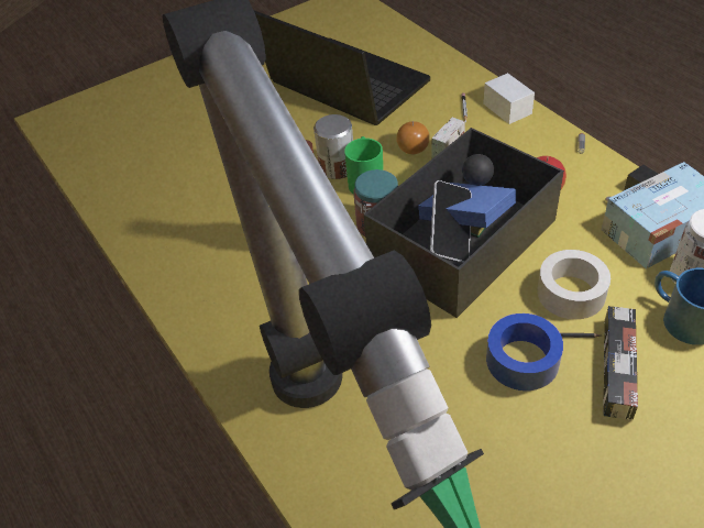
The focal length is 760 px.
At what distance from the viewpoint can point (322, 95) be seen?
5.505 feet

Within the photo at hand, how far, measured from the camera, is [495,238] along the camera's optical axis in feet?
4.04

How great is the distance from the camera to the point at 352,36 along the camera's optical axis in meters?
1.89

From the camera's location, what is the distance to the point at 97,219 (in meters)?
1.50

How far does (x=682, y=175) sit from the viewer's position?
135.0cm

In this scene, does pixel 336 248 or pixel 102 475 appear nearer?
pixel 336 248

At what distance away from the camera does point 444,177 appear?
56.16 inches

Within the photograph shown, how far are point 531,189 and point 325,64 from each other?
51.1 cm

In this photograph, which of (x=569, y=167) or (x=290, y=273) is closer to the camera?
(x=290, y=273)

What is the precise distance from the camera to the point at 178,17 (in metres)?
0.85

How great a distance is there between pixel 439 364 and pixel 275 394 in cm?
26.2

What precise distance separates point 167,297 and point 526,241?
0.64 metres

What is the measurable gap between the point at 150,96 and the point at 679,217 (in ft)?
3.85

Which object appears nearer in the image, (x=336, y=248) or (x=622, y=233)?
(x=336, y=248)

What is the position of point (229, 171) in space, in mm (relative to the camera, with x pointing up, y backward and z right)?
(116, -954, -153)

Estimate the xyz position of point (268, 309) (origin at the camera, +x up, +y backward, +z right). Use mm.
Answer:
(-64, -1079, -117)

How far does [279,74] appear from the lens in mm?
1728

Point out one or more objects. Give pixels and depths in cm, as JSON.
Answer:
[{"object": "box", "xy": [660, 212], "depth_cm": 129.1}, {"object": "phone", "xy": [446, 226], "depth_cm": 128.4}]
